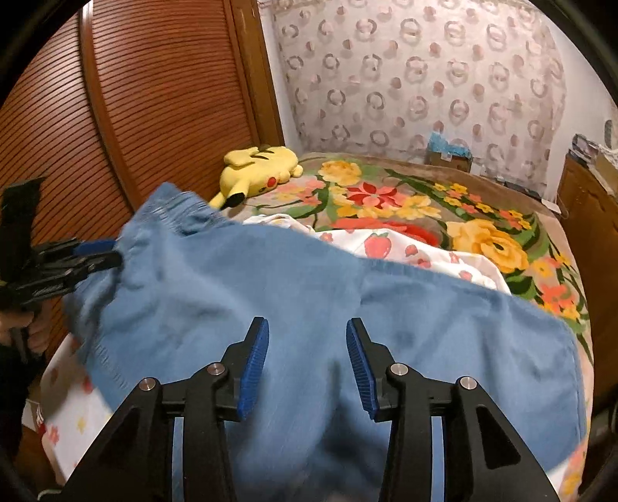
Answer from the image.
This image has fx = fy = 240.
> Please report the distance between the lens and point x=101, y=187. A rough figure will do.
Approx. 55 centimeters.
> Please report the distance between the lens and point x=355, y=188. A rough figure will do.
Approx. 99 centimeters.
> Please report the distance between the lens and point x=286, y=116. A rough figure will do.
Approx. 188 centimeters.
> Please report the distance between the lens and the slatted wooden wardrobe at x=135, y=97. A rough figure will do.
Approx. 52 centimeters.
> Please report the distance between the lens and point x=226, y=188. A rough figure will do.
Approx. 92 centimeters.
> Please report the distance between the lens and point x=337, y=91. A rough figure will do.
Approx. 152 centimeters.
